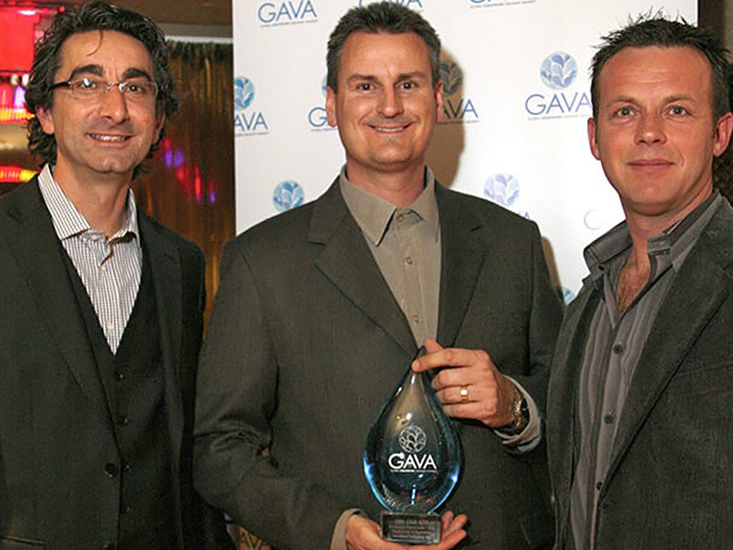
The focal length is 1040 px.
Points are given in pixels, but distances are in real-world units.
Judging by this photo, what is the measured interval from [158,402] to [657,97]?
1.25 metres

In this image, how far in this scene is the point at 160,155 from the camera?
23.2 ft

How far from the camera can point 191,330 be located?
250cm

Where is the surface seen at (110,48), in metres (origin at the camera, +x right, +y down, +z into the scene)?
(-0.59, -0.52, 2.37)

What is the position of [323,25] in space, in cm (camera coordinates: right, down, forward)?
(-13, -77, 317)

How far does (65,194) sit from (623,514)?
1407 millimetres

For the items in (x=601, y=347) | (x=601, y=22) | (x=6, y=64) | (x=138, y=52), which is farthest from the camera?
(x=6, y=64)

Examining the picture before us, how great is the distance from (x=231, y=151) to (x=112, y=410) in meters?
5.08

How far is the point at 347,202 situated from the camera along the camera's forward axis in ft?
7.67

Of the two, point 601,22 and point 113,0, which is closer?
point 601,22

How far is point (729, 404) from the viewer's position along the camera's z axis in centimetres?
173

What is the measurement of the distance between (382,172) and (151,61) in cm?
63

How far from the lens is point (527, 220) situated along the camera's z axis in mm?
2422

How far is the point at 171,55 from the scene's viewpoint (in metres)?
7.00

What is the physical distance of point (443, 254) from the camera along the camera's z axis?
2.27 m

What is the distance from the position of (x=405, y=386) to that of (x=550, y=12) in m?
1.57

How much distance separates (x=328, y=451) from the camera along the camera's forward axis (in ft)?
7.14

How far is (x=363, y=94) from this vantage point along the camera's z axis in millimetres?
2310

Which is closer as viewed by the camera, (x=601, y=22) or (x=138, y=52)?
(x=138, y=52)

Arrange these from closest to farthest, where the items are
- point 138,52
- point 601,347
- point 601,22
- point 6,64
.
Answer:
1. point 601,347
2. point 138,52
3. point 601,22
4. point 6,64

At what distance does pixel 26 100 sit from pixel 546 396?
4.63 ft

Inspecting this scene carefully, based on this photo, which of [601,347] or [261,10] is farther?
[261,10]

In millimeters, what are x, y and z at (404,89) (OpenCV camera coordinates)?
(84, -414, 2317)
